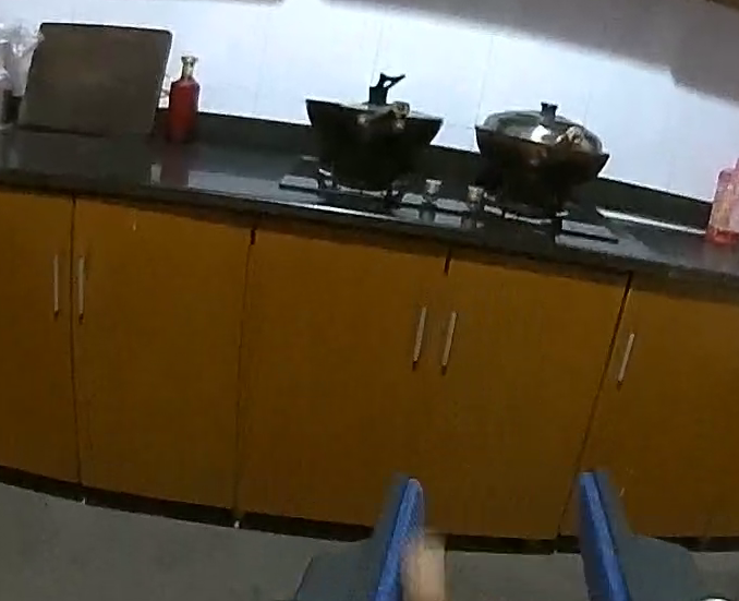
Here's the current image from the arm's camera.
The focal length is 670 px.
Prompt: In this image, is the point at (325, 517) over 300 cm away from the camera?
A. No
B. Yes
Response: A. No

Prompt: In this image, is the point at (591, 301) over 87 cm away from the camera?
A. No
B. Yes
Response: B. Yes

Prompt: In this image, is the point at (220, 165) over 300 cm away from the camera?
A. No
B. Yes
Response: A. No

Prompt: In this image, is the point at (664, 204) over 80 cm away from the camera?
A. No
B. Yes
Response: B. Yes

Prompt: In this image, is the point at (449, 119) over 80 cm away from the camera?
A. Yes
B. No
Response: A. Yes

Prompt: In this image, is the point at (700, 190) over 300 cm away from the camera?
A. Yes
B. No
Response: B. No

